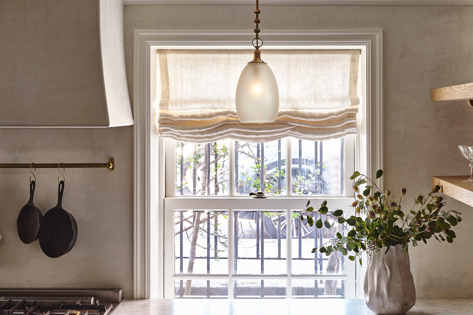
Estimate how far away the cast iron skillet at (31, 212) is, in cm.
218.2
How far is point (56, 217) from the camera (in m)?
2.19
